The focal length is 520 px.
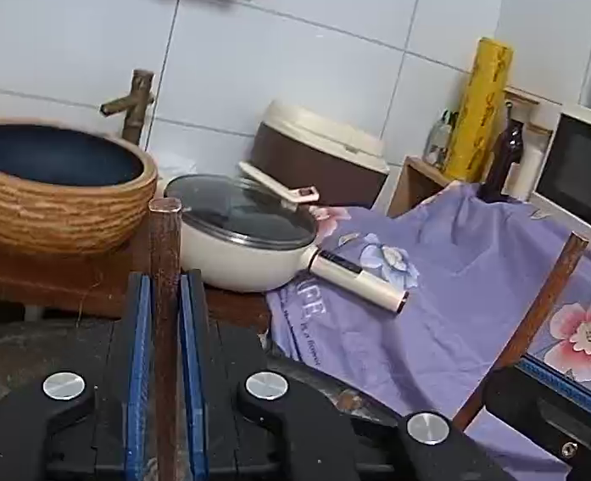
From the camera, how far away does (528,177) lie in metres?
1.104

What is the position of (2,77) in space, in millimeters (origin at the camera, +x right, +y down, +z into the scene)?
(-620, -341, 947)

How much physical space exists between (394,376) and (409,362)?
0.034m

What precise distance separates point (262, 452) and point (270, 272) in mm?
783

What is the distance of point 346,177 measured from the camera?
3.487 feet

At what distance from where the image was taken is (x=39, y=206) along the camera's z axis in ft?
2.266

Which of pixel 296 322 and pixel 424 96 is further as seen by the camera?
pixel 424 96

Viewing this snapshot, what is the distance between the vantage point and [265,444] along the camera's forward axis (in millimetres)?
76

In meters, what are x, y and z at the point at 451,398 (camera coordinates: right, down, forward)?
(0.266, 0.263, 0.813)

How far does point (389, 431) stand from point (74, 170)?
0.992 meters

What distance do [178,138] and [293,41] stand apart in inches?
13.89

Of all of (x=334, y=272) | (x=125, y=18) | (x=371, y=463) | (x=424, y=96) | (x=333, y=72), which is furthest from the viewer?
(x=424, y=96)

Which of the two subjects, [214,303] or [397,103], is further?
[397,103]

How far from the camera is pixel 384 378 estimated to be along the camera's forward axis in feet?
2.848

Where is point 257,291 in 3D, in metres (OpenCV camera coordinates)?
(-0.064, 0.088, 0.902)

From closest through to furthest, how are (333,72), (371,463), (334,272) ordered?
(371,463), (334,272), (333,72)

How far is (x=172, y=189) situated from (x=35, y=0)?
0.520 m

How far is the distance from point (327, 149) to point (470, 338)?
458 millimetres

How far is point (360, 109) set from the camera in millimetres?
1285

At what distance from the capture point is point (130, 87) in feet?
3.482

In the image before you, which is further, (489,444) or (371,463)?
(489,444)

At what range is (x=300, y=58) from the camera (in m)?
1.169

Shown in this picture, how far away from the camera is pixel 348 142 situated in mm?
1083
